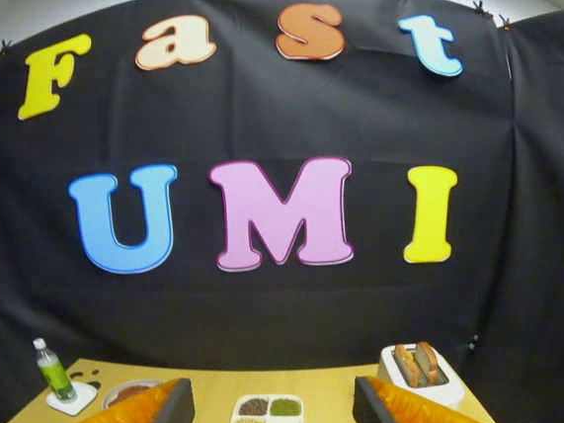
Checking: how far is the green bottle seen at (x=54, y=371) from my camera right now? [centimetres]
Somewhere near 55.0 centimetres.

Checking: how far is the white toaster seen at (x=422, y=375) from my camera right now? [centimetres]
Somewhere near 46.8 centimetres.

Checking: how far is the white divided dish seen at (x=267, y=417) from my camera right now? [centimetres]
Somewhere near 55.4 centimetres.

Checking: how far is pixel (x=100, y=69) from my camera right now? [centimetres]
Somewhere near 79.3 centimetres.

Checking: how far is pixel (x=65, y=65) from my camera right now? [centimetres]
Somewhere near 77.8 centimetres.

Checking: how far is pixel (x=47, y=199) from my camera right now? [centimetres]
Somewhere near 79.9 centimetres.

